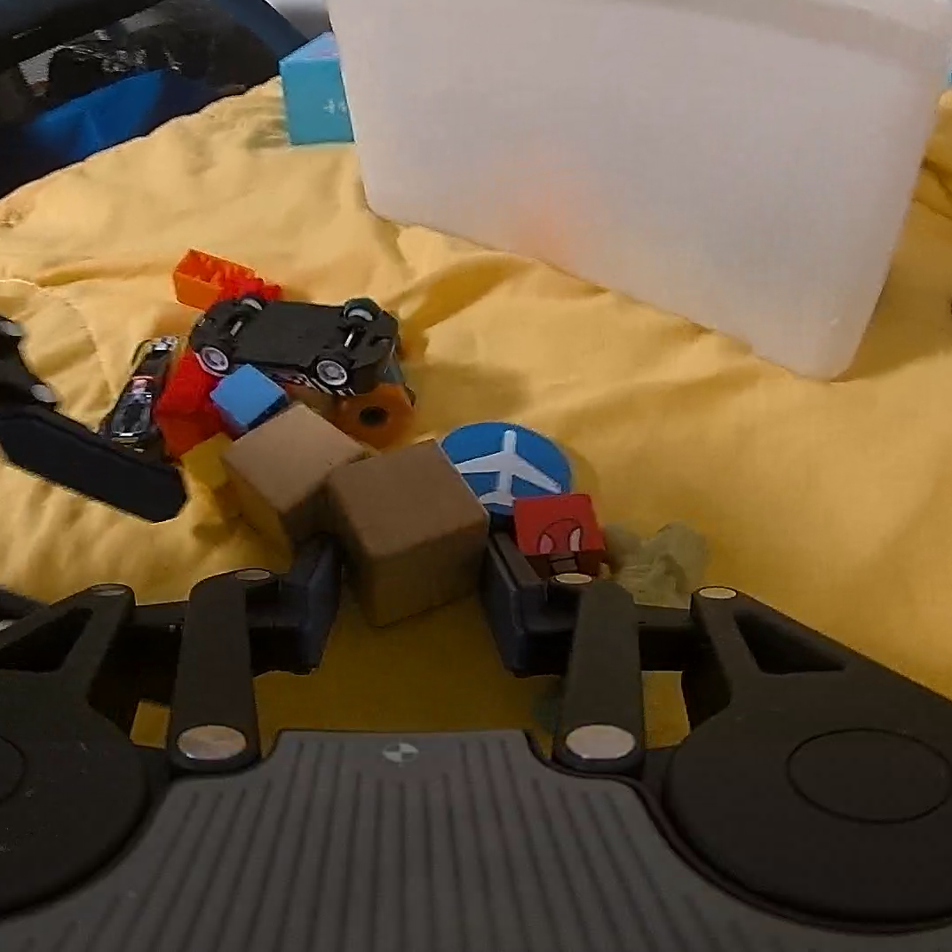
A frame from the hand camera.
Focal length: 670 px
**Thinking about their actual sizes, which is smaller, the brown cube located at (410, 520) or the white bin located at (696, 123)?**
brown cube

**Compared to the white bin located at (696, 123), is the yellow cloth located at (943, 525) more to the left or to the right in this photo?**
right

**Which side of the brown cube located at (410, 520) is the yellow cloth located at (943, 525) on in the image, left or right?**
right

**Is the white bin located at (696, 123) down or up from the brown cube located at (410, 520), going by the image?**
up

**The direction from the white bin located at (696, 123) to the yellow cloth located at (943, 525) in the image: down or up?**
down

